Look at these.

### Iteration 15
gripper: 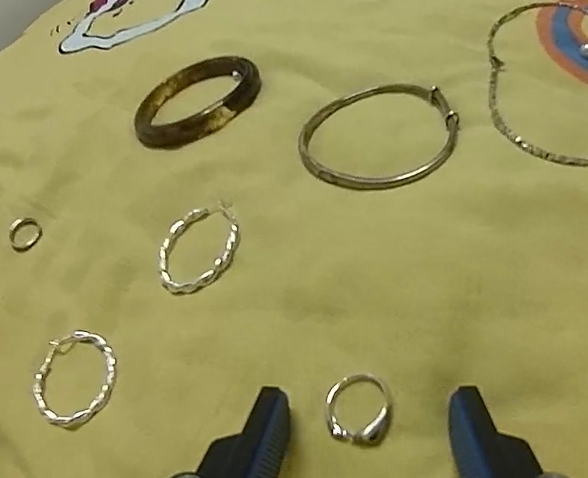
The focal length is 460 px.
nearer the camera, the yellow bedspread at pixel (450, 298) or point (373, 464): Point (373, 464).
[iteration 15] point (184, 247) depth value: 7 inches.

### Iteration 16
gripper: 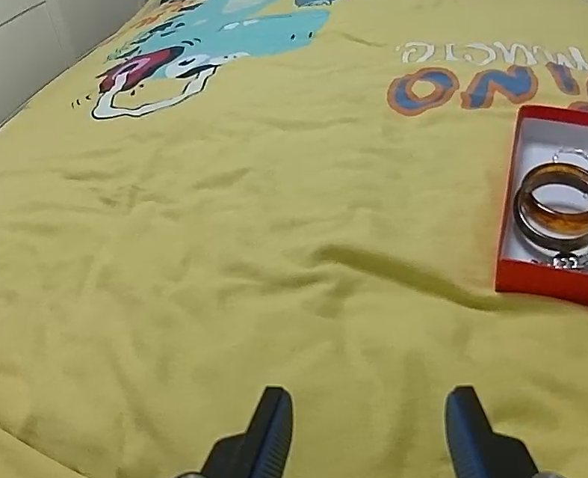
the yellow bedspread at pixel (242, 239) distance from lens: 15 inches.
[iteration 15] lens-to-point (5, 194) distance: 11 inches.
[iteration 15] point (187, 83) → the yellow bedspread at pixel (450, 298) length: 8 inches.
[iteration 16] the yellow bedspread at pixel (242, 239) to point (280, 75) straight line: 13 inches.
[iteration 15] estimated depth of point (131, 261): 7 inches.
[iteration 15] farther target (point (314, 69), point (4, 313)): Point (314, 69).
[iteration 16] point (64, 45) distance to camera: 60 inches.
